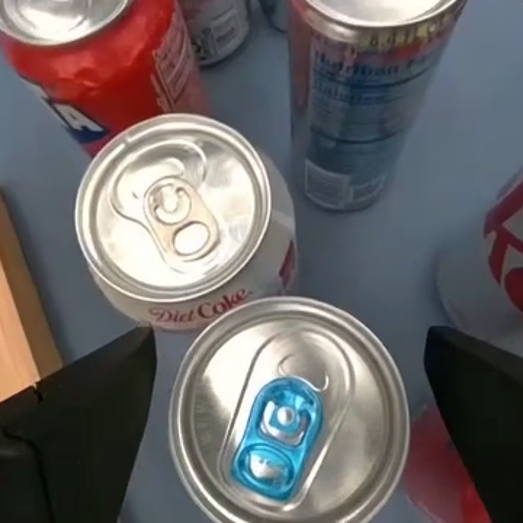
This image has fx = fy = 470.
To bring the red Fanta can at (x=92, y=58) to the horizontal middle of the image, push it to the right.
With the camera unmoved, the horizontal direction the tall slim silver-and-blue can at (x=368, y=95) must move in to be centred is left.
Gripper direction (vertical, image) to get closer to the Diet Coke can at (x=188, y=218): up.
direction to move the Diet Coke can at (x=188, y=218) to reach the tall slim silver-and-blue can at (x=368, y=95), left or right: right
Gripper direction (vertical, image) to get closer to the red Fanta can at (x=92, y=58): up.
